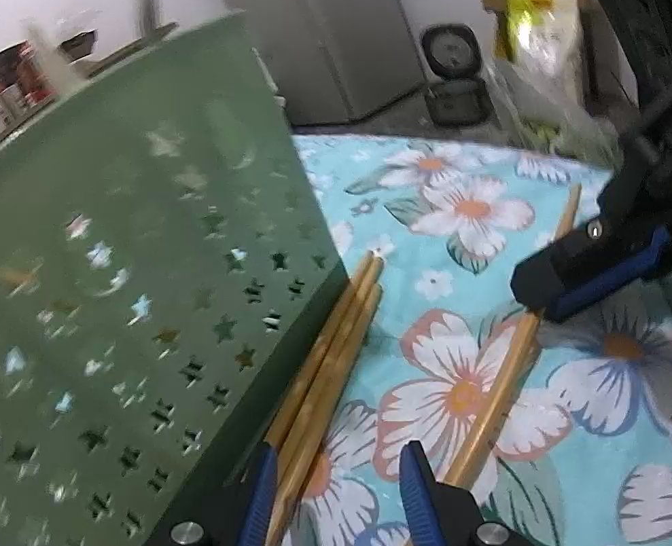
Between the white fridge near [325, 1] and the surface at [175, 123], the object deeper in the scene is the white fridge near [325, 1].
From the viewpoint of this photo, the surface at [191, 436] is 4.9 inches away.
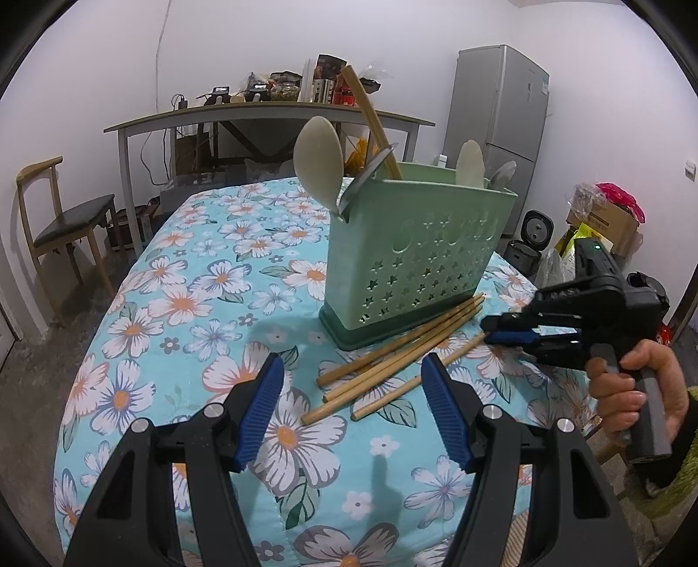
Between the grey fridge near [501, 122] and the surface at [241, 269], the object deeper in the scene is the grey fridge near [501, 122].
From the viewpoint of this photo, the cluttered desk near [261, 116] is 27.8 inches away.
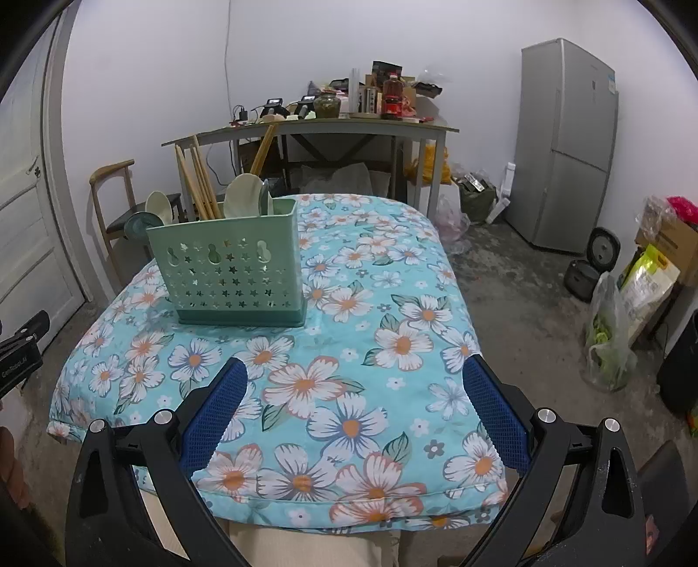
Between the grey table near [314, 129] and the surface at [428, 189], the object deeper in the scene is the surface at [428, 189].
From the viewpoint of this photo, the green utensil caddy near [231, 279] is 11.0 inches away.
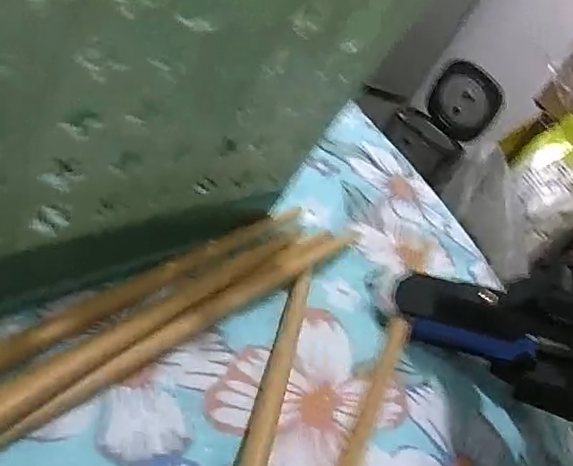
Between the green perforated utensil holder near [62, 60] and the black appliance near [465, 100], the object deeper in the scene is the black appliance.
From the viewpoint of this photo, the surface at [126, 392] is 5.3 inches away.
